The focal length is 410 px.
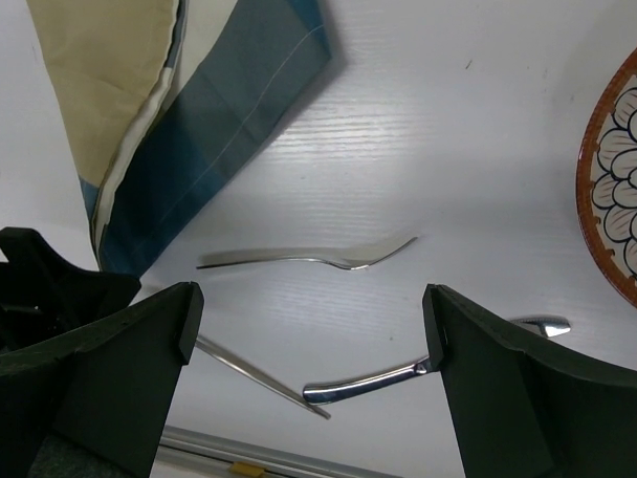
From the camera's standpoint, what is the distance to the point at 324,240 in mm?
329

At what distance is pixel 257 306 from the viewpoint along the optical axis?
365 millimetres

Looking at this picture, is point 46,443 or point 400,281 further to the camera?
point 400,281

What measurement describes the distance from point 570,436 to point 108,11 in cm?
40.7

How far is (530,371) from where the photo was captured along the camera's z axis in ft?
0.249

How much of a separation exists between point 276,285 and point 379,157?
0.456 feet

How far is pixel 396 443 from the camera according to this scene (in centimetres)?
35.7

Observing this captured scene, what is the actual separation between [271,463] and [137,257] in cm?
24.3

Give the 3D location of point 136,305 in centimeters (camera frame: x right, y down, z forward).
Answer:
(-5.3, 1.9, 11.9)

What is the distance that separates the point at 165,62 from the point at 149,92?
0.028 meters

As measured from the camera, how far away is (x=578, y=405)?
0.199 feet

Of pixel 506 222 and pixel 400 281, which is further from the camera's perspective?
pixel 400 281

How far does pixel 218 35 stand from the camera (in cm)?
30.9

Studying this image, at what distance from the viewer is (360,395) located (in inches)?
14.00

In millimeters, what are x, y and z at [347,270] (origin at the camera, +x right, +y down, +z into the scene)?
(23, 25, 328)

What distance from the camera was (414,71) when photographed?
0.276m

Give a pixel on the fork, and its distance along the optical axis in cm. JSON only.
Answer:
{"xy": [307, 259], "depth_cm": 33.6}

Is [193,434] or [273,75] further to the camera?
[193,434]
